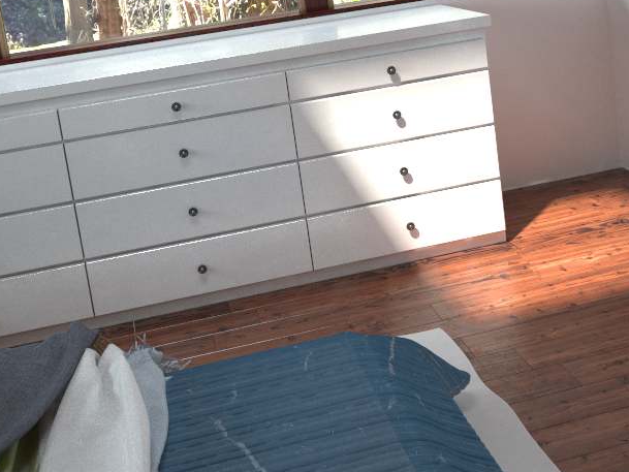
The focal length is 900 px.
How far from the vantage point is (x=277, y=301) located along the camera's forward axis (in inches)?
130

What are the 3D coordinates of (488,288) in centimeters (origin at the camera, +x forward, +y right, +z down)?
(315, 59, 17)

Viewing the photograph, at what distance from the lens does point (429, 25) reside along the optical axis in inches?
124

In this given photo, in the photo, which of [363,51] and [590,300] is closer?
[590,300]

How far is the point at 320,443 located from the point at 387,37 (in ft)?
5.53

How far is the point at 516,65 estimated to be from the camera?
3.90 m

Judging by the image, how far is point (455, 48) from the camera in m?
3.20

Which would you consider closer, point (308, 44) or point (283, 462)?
point (283, 462)

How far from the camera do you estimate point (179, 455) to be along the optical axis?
1917mm

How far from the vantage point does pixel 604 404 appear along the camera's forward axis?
7.92ft

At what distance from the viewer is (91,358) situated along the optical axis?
2.12 m

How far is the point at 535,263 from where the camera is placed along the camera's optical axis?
328 cm

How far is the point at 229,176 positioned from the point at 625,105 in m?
1.89

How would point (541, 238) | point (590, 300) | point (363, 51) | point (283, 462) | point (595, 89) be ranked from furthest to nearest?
point (595, 89)
point (541, 238)
point (363, 51)
point (590, 300)
point (283, 462)

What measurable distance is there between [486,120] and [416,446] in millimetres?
1746

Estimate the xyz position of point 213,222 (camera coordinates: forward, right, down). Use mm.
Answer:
(3230, -355, -51)

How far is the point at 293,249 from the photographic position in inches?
131

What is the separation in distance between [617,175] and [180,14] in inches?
81.3

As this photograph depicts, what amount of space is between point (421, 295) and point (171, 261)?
2.87 ft

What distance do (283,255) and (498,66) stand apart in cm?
134

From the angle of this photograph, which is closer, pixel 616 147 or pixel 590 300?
pixel 590 300

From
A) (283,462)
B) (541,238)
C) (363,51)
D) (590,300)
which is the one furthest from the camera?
(541,238)

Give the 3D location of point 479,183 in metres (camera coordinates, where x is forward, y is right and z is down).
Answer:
(3.39, 0.62, -0.20)
